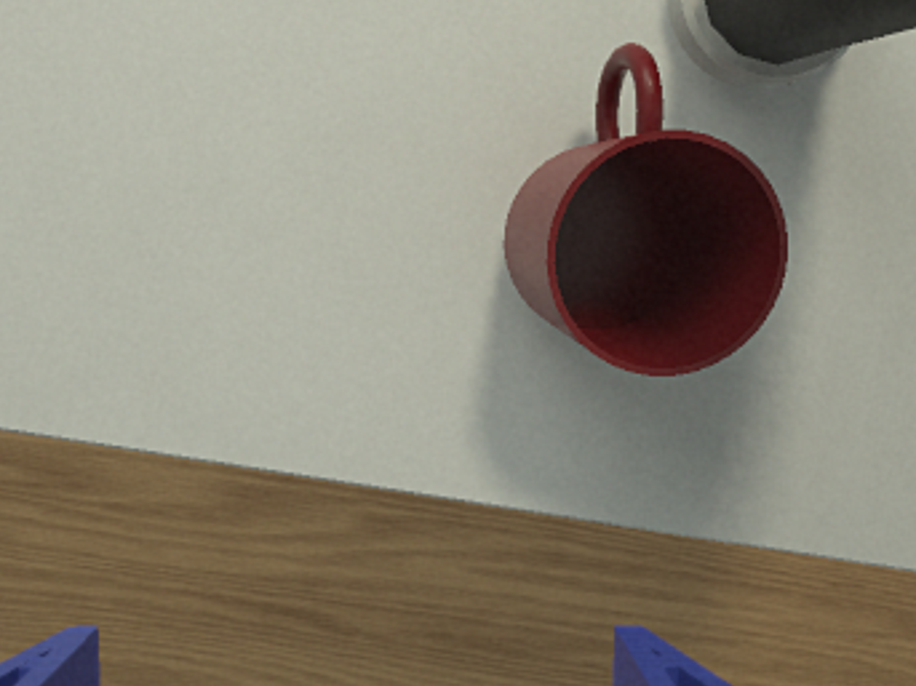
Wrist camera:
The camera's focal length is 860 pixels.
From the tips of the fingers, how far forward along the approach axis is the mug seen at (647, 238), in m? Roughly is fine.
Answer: 0.28 m.
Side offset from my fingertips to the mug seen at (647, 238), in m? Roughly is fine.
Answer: Something like 0.12 m to the right.
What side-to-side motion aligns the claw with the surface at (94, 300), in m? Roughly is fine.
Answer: Approximately 0.14 m to the left.
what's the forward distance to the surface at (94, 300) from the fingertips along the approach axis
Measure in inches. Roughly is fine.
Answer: 10 in ahead.
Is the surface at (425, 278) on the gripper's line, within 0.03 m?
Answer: no
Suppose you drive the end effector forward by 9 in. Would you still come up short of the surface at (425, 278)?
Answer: yes
